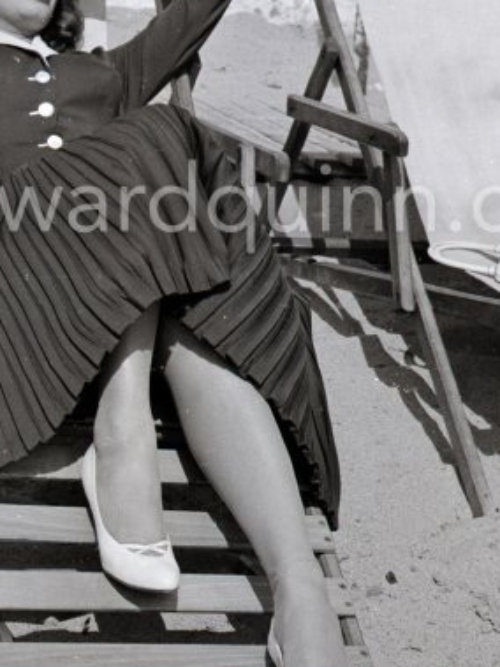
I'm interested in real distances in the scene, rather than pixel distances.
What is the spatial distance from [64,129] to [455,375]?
1.25 meters

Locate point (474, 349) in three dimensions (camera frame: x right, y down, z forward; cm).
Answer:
(55, 4, 418)

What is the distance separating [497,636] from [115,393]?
0.82m

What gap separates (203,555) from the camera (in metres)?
3.28

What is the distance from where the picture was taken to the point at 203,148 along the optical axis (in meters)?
2.98

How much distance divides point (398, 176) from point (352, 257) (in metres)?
0.52

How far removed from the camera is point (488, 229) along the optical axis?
3.87 meters

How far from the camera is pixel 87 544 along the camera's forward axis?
3009 mm

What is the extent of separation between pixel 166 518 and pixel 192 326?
0.35 m

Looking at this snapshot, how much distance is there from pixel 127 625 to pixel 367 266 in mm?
1509

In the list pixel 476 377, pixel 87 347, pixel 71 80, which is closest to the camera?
pixel 87 347

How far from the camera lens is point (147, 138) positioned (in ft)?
9.62

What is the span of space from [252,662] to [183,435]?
48cm

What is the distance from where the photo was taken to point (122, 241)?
277cm

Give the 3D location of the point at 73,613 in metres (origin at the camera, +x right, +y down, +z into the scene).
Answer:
(-0.28, 0.45, 2.75)

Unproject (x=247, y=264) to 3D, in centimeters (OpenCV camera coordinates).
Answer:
(0, -12, 291)

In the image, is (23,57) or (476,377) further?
(476,377)

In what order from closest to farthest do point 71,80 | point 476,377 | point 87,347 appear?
point 87,347 → point 71,80 → point 476,377

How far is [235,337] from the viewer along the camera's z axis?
2.81 metres

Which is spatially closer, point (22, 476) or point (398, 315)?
point (22, 476)

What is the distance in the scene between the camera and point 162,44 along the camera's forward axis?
354 centimetres

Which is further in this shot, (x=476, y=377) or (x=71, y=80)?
(x=476, y=377)

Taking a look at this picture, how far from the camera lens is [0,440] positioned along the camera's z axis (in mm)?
2758
